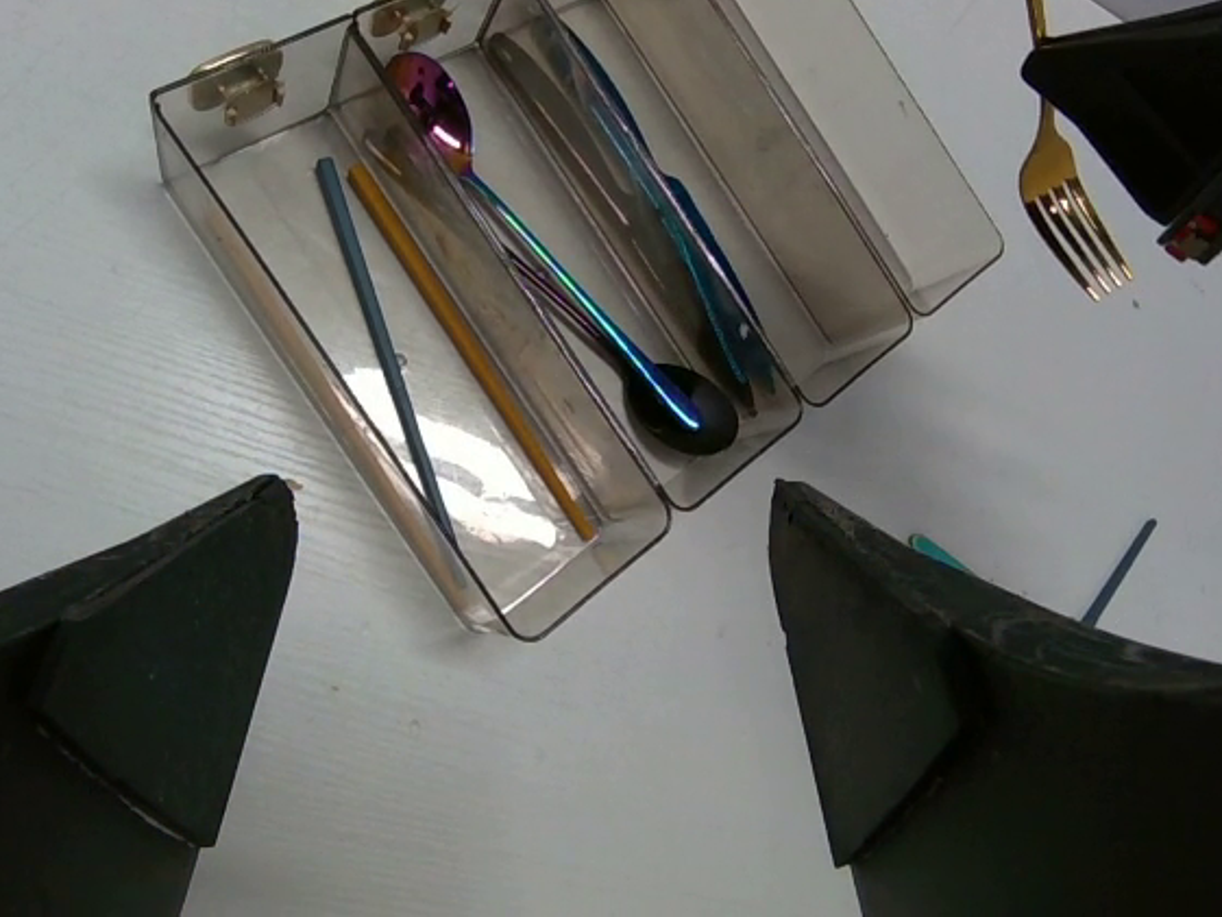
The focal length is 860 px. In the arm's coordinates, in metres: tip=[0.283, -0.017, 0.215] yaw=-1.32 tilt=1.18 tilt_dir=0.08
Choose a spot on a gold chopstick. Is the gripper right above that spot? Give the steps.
Gold chopstick: at (469, 353)
Where the gripper would land: (337, 570)
Error right in the picture ~ 0.047 m
Error up in the picture ~ 0.092 m
Picture right, in the arm's axes = (cos(yaw), sin(yaw)) = (cos(-1.32), sin(-1.32)) = (0.248, -0.969)
Picture up, in the arm's axes = (-sin(yaw), cos(yaw)) = (0.969, 0.248)
Move = error right * picture right + error up * picture up = 0.047 * (0.248, -0.969) + 0.092 * (0.969, 0.248) = (0.101, -0.023) m
Goal = tip + move = (0.283, -0.017) + (0.101, -0.023) = (0.384, -0.040) m
Distance to move = sqrt(0.101**2 + (-0.023)**2) = 0.104 m
Lined up (within 0.02 m)? 0.104 >= 0.02, so no
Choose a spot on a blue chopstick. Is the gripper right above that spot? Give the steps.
Blue chopstick: at (375, 338)
Where the gripper would land: (337, 570)
Error right in the picture ~ 0.008 m
Error up in the picture ~ 0.094 m
Picture right, in the arm's axes = (cos(yaw), sin(yaw)) = (cos(-1.32), sin(-1.32)) = (0.248, -0.969)
Picture up, in the arm's axes = (-sin(yaw), cos(yaw)) = (0.969, 0.248)
Move = error right * picture right + error up * picture up = 0.008 * (0.248, -0.969) + 0.094 * (0.969, 0.248) = (0.093, 0.016) m
Goal = tip + move = (0.283, -0.017) + (0.093, 0.016) = (0.376, -0.001) m
Distance to move = sqrt(0.093**2 + 0.016**2) = 0.094 m
Lined up (within 0.02 m)? 0.094 >= 0.02, so no
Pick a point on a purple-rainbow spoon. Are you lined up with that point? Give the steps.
Purple-rainbow spoon: at (436, 99)
Where the gripper would land: (337, 570)
Error right in the picture ~ 0.021 m
Error up in the picture ~ 0.196 m
Picture right, in the arm's axes = (cos(yaw), sin(yaw)) = (cos(-1.32), sin(-1.32)) = (0.248, -0.969)
Picture up, in the arm's axes = (-sin(yaw), cos(yaw)) = (0.969, 0.248)
Move = error right * picture right + error up * picture up = 0.021 * (0.248, -0.969) + 0.196 * (0.969, 0.248) = (0.195, 0.028) m
Goal = tip + move = (0.283, -0.017) + (0.195, 0.028) = (0.478, 0.011) m
Distance to move = sqrt(0.195**2 + 0.028**2) = 0.197 m
Lined up (within 0.02 m)? 0.197 >= 0.02, so no
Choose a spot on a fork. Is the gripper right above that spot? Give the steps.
Fork: at (1066, 199)
Where the gripper would land: (337, 570)
Error right in the picture ~ 0.249 m
Error up in the picture ~ 0.144 m
Picture right, in the arm's axes = (cos(yaw), sin(yaw)) = (cos(-1.32), sin(-1.32)) = (0.248, -0.969)
Picture up, in the arm's axes = (-sin(yaw), cos(yaw)) = (0.969, 0.248)
Move = error right * picture right + error up * picture up = 0.249 * (0.248, -0.969) + 0.144 * (0.969, 0.248) = (0.201, -0.206) m
Goal = tip + move = (0.283, -0.017) + (0.201, -0.206) = (0.484, -0.223) m
Distance to move = sqrt(0.201**2 + (-0.206)**2) = 0.288 m
Lined up (within 0.02 m)? 0.288 >= 0.02, so no
